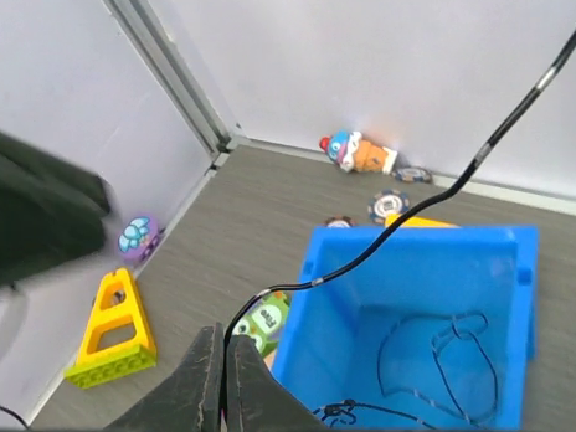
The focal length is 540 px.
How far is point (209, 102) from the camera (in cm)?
68.6
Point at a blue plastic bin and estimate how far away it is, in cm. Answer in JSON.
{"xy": [409, 339], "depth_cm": 44.7}
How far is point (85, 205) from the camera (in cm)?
12.6
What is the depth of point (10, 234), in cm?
12.1
